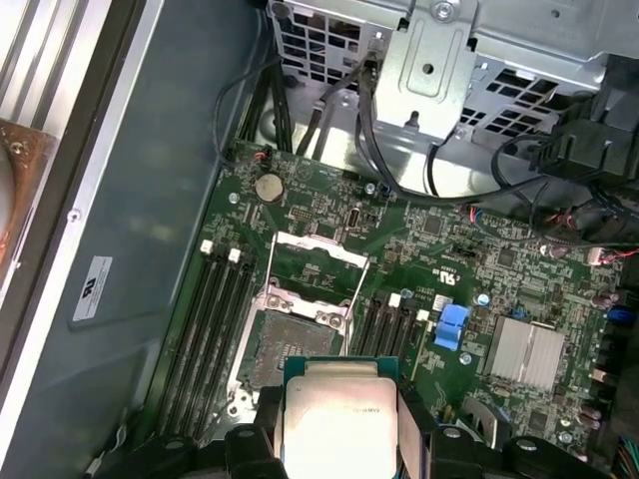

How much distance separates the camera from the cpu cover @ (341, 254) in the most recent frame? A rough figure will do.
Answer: about 29 centimetres
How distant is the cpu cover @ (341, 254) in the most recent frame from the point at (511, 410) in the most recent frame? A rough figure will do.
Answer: about 16 centimetres
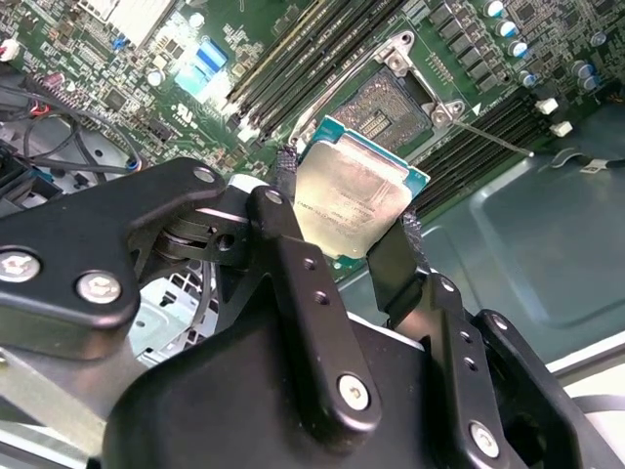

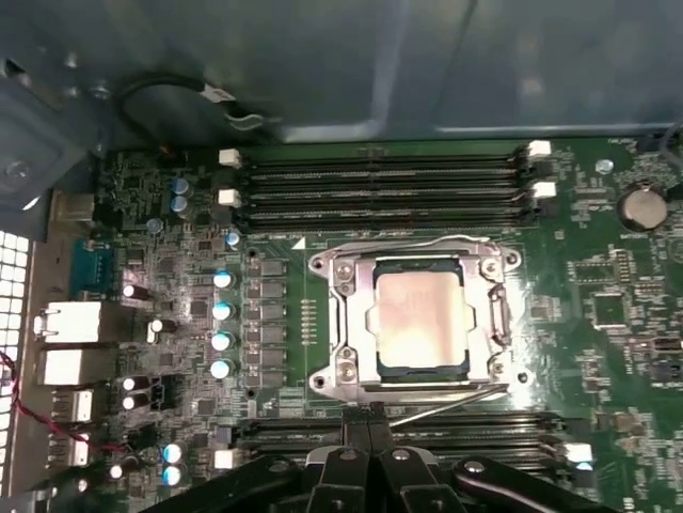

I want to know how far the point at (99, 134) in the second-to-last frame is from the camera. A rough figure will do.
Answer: about 28 centimetres
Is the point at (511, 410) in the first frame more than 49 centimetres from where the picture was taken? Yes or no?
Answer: no
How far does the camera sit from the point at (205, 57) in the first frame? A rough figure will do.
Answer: about 21 centimetres
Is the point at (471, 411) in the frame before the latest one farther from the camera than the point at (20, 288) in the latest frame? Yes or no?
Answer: no
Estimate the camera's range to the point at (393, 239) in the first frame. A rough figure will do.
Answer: about 29 centimetres
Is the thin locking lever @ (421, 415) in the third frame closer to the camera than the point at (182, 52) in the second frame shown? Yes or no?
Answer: yes
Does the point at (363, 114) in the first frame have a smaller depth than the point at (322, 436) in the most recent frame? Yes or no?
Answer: no
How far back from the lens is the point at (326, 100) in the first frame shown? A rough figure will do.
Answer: about 31 centimetres
